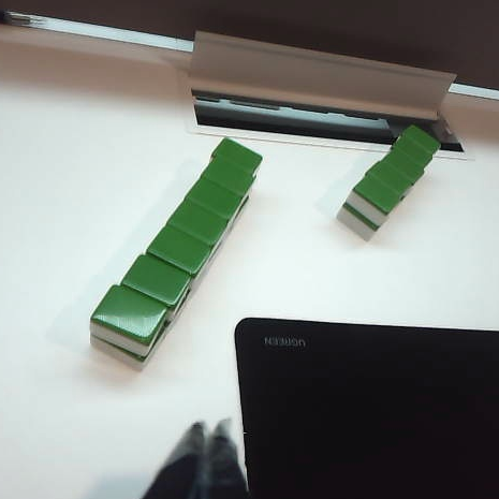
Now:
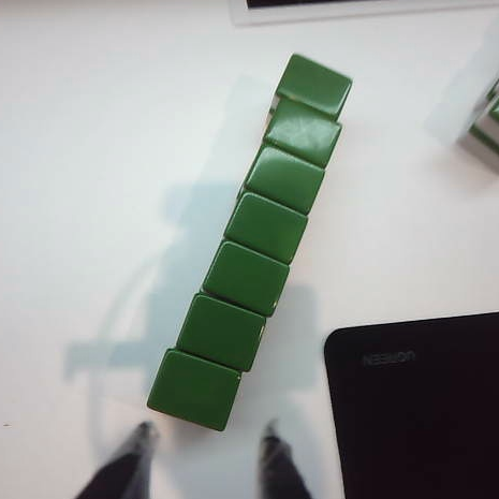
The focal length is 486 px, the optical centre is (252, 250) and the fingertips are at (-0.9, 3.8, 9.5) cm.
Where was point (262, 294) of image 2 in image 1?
[190, 259]
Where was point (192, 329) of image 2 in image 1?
[133, 274]
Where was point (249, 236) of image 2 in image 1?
[185, 224]
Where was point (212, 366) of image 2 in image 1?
[145, 298]
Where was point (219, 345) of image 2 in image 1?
[153, 286]
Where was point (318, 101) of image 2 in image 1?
[239, 163]
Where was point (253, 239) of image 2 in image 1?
[187, 226]
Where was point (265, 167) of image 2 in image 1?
[200, 189]
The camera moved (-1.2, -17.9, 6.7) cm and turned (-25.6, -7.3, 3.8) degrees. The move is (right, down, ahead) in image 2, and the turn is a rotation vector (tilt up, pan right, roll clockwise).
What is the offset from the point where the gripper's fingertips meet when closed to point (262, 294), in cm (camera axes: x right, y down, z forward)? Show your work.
Match in image 1: (190, 259)
Lens distortion: small
Without the rotation = (190, 259) rotated by (25.6, 7.3, -3.8) degrees = (243, 31)
Parallax in y = 31 - 294 = -263 px
Pixels from centre = 31 - 250 = -219 px
Depth = (focal length * move down - pixels from centre * move ahead) / parallax = (486 * (-17.9) - (-219) * 6.7) / (-263) = (-8699.4 - (-1467.3)) / (-263) = -7232.1 / (-263) = 27.5 cm
Right of the camera = (x - centre x) * depth / focal length = (262 - 252) * 27.5 / 486 = 0.6 cm
Down from the camera = (y - centre y) * depth / focal length = (294 - 250) * 27.5 / 486 = 2.5 cm
Offset = (right, down, depth) - fingertips = (0.6, 2.5, 27.5) - (-0.9, 3.8, 9.5) = (1.5, -1.3, 18.0) cm
Is that point where the fingertips would close? no
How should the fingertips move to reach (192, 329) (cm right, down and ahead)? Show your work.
Match in image 1: (133, 274)
Lens distortion: small
Without the rotation = (133, 274) rotated by (25.6, 7.3, -3.8) degrees = (186, 55)
Parallax in y = 55 - 329 = -274 px
Pixels from centre = 55 - 250 = -195 px
Depth = (focal length * move down - pixels from centre * move ahead) / parallax = (486 * (-17.9) - (-195) * 6.7) / (-274) = (-8699.4 - (-1306.5)) / (-274) = -7392.9 / (-274) = 27.0 cm
Right of the camera = (x - centre x) * depth / focal length = (192 - 252) * 27.0 / 486 = -3.3 cm
Down from the camera = (y - centre y) * depth / focal length = (329 - 250) * 27.0 / 486 = 4.4 cm
Offset = (right, down, depth) - fingertips = (-3.3, 4.4, 27.0) - (-0.9, 3.8, 9.5) = (-2.4, 0.6, 17.5) cm
Is that point where the fingertips would close? no
